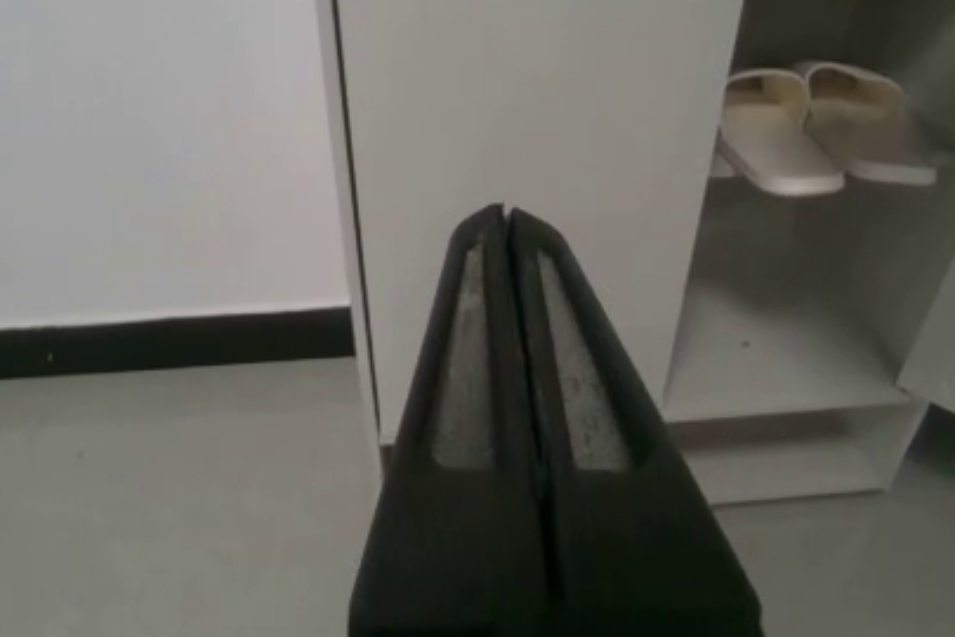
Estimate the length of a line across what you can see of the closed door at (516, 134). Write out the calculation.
Real span ≈ 20.5 cm
Edge pixels: (352, 134), (710, 134)
Apparent span = 710 - 352 = 358 px
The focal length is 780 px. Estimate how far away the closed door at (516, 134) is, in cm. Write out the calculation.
Distance from the camera = focal length · real span / apparent span = 780 · 20.5 / 358 = 44.7 cm
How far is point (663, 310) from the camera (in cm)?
52.9
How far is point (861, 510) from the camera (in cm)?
68.3
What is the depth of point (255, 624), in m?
0.602
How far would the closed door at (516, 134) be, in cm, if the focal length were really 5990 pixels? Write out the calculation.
Distance from the camera = focal length · real span / apparent span = 5990 · 20.5 / 358 = 343.0 cm
